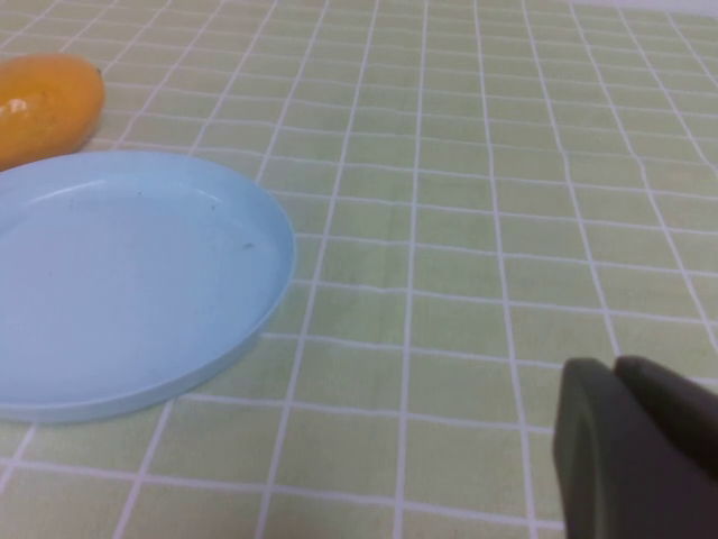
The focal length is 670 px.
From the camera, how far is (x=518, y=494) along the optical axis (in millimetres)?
242

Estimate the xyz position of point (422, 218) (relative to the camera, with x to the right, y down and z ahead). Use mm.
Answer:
(39, -32, 362)

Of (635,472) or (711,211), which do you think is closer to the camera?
(635,472)

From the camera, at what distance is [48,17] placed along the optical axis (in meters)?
0.529

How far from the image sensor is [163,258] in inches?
12.71

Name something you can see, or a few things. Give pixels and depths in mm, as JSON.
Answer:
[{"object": "blue plate", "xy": [113, 282], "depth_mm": 309}]

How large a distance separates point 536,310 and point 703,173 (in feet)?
0.581

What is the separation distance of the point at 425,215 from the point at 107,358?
7.00 inches

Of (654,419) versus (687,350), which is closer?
(654,419)

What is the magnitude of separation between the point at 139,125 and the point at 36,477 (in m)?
0.243

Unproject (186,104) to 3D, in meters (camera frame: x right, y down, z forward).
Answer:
(-0.105, -0.111, 0.438)

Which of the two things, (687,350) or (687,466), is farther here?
(687,350)

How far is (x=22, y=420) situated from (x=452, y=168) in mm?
263

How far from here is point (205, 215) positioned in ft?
1.141

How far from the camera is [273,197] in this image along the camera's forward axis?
1.101ft

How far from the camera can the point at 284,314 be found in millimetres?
301

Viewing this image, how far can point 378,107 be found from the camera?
45.1 cm

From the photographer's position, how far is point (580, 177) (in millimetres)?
399
